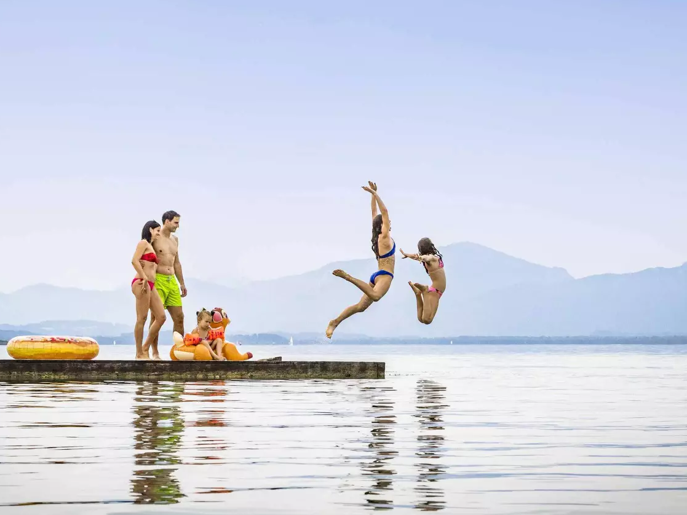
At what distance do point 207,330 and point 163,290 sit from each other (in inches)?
47.1

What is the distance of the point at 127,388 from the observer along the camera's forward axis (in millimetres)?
18106

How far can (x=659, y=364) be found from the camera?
38.6m

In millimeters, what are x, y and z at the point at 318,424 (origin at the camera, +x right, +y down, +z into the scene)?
(-253, 1671, 10930)

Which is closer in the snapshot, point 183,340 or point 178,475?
point 178,475

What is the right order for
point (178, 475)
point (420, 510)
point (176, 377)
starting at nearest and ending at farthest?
point (420, 510) → point (178, 475) → point (176, 377)

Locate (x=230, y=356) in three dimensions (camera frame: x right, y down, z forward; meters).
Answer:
(-2.25, 1.99, 21.81)

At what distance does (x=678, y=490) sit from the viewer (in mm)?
6512

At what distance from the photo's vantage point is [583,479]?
6.95 meters

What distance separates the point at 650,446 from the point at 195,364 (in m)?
12.2

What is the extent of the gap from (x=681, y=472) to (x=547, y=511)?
7.01 ft

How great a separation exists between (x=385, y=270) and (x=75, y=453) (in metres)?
13.9

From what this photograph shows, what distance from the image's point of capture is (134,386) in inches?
730

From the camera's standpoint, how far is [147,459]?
25.0 ft

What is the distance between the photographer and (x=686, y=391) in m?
19.3

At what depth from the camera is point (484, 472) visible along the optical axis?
23.5 ft

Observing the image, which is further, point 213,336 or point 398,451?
point 213,336

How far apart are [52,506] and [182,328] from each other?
16.8 m

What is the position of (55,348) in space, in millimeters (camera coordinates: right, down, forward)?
(-5706, 1808, 21453)

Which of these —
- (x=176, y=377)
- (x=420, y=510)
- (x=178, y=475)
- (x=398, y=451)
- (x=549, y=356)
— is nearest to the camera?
(x=420, y=510)

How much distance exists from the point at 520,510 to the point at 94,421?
6399 mm

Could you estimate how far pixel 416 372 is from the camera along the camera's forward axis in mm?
29567

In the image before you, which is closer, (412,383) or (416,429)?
(416,429)
